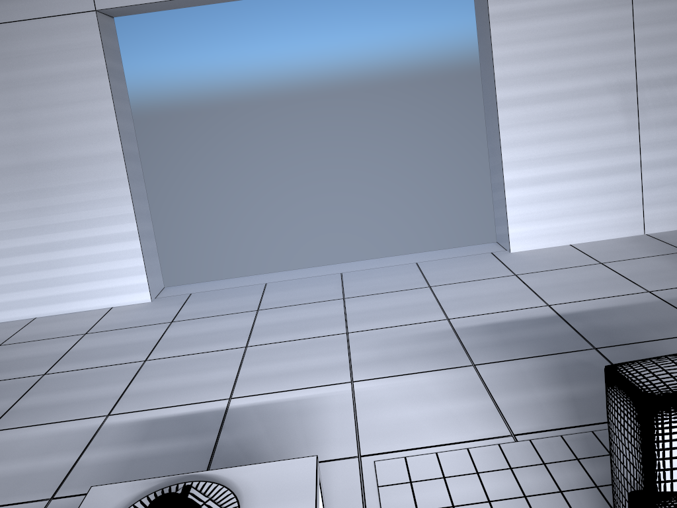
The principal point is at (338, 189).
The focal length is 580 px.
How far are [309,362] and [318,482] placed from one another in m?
1.58

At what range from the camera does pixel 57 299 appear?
4.54 m

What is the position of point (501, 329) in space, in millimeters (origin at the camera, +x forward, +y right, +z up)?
(3218, 900, -776)

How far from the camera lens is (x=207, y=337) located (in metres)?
3.68

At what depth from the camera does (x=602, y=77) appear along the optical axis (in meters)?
4.38

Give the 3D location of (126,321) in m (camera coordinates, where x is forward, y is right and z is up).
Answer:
(4.19, -1.52, -0.95)

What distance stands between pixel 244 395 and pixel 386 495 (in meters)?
1.05

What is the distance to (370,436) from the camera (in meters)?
2.39

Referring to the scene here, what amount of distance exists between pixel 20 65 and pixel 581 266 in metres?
4.27

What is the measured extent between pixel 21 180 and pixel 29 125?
0.43m

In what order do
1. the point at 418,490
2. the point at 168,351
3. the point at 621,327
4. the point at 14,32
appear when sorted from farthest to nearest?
the point at 14,32 → the point at 168,351 → the point at 621,327 → the point at 418,490

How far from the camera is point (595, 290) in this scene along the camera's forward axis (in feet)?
11.8

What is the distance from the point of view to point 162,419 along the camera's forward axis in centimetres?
274

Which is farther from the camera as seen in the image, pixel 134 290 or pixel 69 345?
pixel 134 290

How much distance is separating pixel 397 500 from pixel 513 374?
976mm

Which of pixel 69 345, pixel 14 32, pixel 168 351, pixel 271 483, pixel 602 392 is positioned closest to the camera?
pixel 271 483

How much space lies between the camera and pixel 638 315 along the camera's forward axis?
3.16 meters

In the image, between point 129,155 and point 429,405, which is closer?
point 429,405

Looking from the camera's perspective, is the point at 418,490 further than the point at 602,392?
No

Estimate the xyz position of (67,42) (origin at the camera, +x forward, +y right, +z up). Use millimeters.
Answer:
(4247, -1978, 1067)

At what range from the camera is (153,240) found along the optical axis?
15.8 ft

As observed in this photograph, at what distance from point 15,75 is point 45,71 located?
0.22 metres

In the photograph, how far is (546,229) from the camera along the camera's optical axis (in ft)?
14.9
